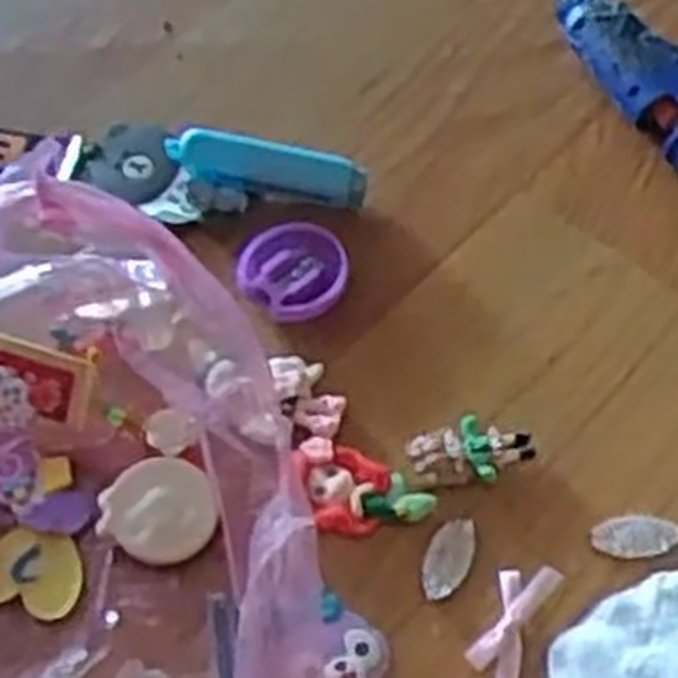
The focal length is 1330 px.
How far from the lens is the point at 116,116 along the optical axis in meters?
0.553

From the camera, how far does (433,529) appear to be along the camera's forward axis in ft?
1.477

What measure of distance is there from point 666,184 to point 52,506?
0.274 meters

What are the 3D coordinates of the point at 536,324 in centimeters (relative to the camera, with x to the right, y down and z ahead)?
(7.4, -0.5, 49.8)

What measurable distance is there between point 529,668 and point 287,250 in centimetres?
17.3

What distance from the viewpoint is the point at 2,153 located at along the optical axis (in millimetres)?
539

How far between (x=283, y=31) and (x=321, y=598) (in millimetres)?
268

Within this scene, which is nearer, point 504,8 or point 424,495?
point 424,495

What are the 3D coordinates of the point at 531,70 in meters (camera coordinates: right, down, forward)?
(0.084, -0.118, 0.579)

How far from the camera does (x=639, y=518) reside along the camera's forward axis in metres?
0.456

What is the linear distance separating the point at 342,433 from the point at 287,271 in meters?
0.068

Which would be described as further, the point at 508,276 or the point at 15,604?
the point at 508,276

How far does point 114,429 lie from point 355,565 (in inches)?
3.73

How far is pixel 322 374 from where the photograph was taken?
1.572ft

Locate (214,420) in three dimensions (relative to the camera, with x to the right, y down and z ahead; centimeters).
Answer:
(-4.3, 2.8, 46.3)

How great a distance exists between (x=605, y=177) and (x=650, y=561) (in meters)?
0.170

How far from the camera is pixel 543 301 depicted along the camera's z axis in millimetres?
505

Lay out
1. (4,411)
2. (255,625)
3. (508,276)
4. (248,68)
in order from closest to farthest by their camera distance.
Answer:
(255,625) < (4,411) < (508,276) < (248,68)

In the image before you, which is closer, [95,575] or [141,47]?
[95,575]

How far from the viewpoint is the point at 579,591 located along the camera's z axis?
0.438 meters

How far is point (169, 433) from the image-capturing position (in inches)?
17.96

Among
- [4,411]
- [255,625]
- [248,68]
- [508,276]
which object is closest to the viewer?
[255,625]

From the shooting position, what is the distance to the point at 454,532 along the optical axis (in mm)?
449
